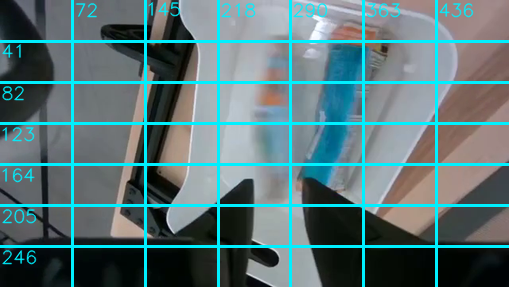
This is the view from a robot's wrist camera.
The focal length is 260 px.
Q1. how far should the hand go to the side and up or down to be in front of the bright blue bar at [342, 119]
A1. 5.3 cm to the right, then 0.9 cm up

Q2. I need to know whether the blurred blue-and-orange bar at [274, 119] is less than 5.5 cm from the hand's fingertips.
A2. no

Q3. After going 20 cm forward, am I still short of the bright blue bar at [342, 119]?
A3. no

